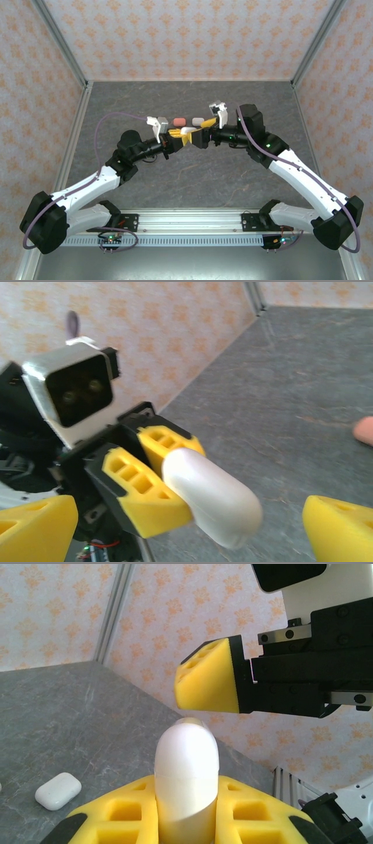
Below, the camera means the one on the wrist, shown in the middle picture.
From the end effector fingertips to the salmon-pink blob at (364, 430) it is 15 in.
